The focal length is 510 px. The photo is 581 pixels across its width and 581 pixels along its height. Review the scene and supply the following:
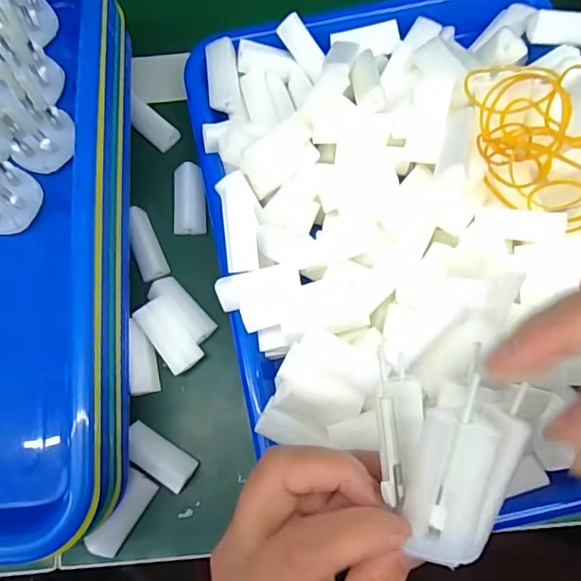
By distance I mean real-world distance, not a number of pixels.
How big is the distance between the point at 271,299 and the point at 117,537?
0.160 meters

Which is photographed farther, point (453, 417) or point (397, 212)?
point (397, 212)

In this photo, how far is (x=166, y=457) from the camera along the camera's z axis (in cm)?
28.4

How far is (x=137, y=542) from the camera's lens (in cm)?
28.4

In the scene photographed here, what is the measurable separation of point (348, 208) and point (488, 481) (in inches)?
7.63

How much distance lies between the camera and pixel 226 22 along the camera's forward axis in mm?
899

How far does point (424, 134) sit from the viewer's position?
302mm

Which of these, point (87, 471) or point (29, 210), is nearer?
point (87, 471)

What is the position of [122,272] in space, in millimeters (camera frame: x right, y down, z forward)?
(-96, -10, 286)

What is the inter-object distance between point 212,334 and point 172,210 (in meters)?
0.089

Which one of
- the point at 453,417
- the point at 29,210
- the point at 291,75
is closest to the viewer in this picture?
the point at 453,417

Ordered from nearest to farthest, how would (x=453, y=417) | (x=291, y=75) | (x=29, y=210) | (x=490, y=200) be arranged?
(x=453, y=417), (x=29, y=210), (x=490, y=200), (x=291, y=75)

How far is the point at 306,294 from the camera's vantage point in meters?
0.280

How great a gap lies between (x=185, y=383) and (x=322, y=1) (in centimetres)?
80.9

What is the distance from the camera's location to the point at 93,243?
0.251m

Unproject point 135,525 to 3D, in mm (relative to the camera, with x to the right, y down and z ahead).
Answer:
(-89, 134, 283)

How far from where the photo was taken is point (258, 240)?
288 mm

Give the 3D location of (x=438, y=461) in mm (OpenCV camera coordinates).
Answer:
(48, 55, 164)

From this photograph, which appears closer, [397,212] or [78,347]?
[78,347]

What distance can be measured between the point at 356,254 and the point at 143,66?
0.204 meters

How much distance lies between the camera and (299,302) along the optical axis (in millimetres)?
277

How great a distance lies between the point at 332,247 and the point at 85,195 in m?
0.141

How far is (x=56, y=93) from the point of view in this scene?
0.983 ft
